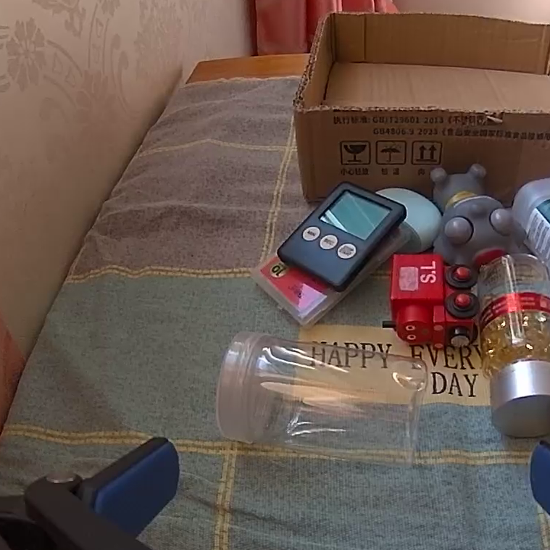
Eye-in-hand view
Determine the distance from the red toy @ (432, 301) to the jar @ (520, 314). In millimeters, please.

51 millimeters.

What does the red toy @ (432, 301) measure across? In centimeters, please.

4.8 centimeters.

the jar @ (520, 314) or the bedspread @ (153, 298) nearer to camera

The jar.

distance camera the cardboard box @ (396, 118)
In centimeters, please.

33.7 centimeters.

